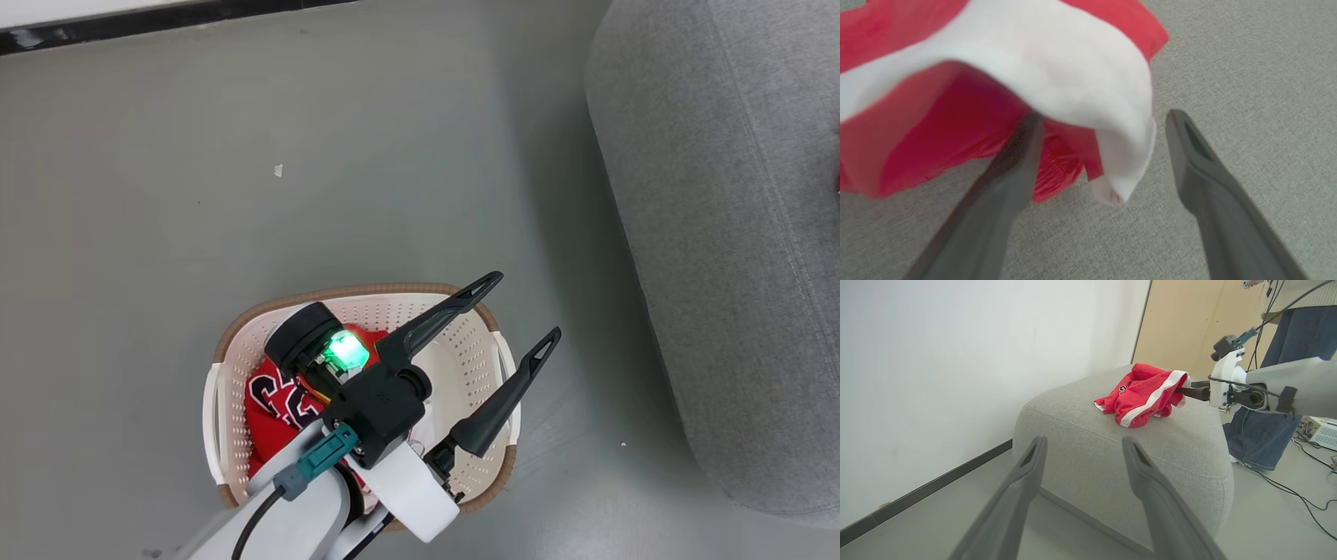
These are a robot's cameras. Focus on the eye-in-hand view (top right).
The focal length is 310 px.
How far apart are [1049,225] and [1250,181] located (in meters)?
0.142

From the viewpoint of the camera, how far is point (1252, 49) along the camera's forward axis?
28.9 centimetres

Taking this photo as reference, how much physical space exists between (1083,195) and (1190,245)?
0.069 meters

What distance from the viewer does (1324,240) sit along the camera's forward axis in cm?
21.4

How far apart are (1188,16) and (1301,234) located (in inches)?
8.00

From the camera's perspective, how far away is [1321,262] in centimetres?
20.6

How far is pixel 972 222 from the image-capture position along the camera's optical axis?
0.236ft

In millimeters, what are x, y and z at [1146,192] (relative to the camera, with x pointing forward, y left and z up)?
(197, -37, -32)

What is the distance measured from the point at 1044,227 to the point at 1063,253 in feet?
0.053

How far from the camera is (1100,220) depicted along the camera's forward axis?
0.182 meters

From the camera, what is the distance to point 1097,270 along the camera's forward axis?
169mm

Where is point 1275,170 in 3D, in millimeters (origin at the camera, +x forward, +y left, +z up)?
(229, -138, -22)

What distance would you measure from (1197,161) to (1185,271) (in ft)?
0.386

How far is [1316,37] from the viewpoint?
0.333 m

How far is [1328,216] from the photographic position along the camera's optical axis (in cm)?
22.4

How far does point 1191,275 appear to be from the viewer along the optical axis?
0.595ft

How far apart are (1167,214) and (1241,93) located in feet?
0.434

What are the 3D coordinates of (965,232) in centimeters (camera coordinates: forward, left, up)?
(7.0, 2.6, -2.0)
